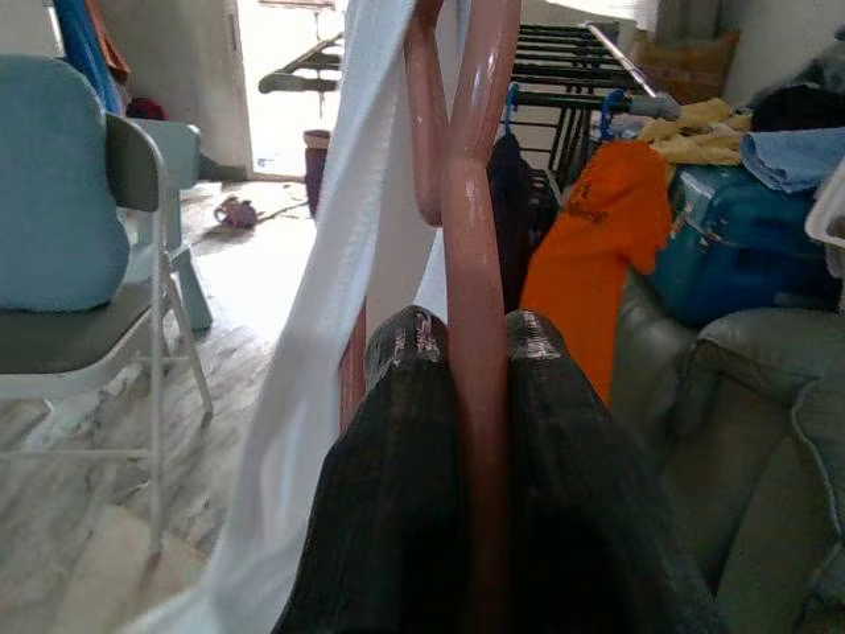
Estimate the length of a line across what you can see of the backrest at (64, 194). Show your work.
Real size ≈ 42.7 cm
Edges: (64, 64), (64, 309)
Apparent size = 309 - 64 = 245 px
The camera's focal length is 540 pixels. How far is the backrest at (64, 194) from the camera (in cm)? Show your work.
Distance from the camera = focal length × real size / apparent size = 540 × 42.7 / 245 = 94.1 cm
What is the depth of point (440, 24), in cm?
11.7
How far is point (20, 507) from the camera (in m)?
1.039
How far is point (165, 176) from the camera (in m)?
0.996
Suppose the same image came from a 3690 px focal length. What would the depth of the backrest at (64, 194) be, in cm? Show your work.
Distance from the camera = focal length × real size / apparent size = 3690 × 42.7 / 245 = 643.1 cm
